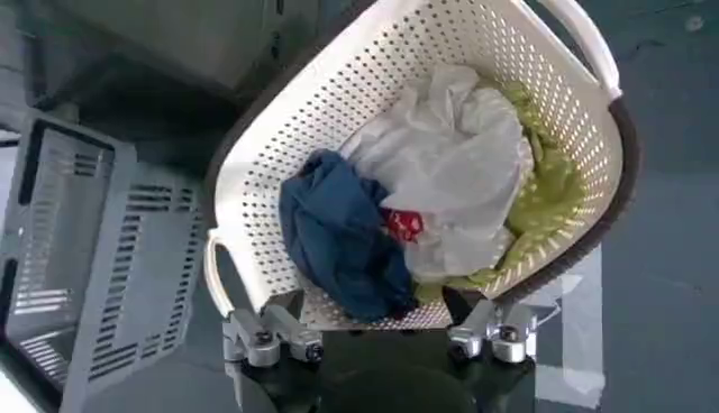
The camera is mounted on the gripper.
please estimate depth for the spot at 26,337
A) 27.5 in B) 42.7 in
A
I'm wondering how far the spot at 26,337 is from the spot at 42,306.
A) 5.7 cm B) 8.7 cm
A
